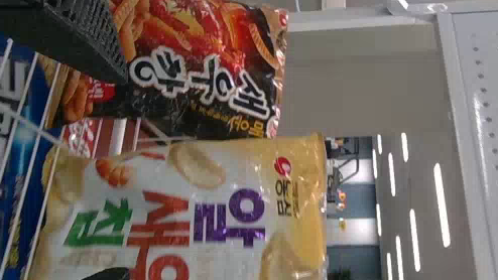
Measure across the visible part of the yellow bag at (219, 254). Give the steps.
Physical span ≈ 21.7 cm
Edge pixels: (34, 259), (324, 252)
Span in pixels = √((324 - 34)² + (259 - 252)²) = 290 px
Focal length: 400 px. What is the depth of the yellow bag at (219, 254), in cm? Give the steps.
Depth = focal length · physical span / span in pixels = 400 · 21.7 / 290 = 29.9 cm
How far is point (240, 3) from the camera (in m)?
0.40
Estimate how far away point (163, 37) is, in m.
0.35
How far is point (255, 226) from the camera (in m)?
0.30
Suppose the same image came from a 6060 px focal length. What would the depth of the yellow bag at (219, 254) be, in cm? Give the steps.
Depth = focal length · physical span / span in pixels = 6060 · 21.7 / 290 = 453.5 cm
